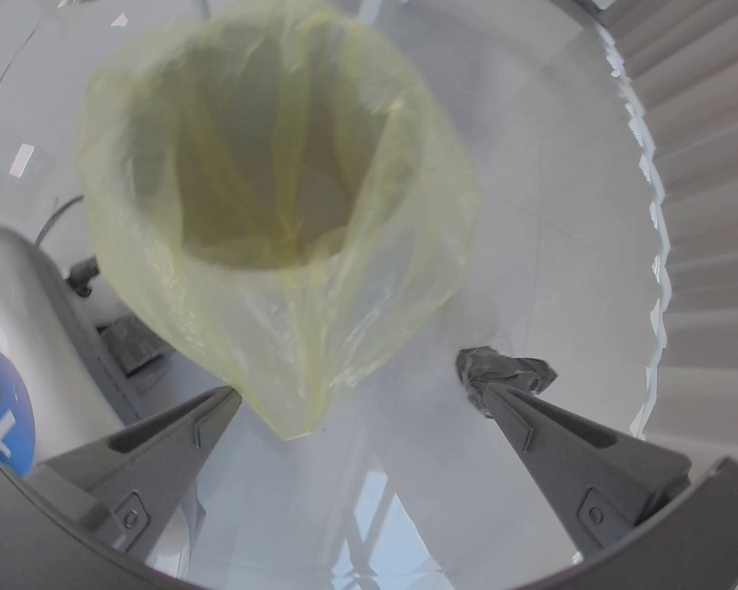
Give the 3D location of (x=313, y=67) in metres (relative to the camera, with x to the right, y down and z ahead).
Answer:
(-0.046, -0.190, 0.170)

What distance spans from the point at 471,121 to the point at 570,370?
58.0 centimetres

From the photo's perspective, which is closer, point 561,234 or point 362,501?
point 362,501

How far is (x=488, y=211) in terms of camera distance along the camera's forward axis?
45.2 cm

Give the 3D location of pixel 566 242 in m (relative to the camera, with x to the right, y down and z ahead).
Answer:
(0.446, -0.104, 0.503)

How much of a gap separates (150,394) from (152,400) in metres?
0.010

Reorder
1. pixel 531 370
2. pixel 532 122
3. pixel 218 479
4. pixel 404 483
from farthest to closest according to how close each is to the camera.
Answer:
pixel 532 122, pixel 404 483, pixel 218 479, pixel 531 370

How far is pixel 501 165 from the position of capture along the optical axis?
0.464 metres

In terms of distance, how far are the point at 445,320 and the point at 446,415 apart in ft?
0.544

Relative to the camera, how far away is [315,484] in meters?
0.382

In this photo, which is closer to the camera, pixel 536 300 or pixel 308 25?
pixel 308 25

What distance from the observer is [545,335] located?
1.581ft

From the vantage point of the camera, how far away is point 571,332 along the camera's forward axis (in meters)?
0.502

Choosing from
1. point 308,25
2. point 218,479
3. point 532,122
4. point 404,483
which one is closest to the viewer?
point 308,25

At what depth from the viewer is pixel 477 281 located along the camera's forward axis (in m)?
0.443

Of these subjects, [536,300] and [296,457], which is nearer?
[296,457]

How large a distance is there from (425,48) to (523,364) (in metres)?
0.651

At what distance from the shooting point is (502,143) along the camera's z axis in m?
0.468

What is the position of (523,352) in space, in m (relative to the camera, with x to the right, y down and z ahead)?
(0.296, 0.117, 0.468)

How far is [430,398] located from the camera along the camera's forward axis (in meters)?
0.424

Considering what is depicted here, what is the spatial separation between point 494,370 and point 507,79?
687 millimetres

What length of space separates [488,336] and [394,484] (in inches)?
12.03

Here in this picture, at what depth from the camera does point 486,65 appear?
0.474 meters
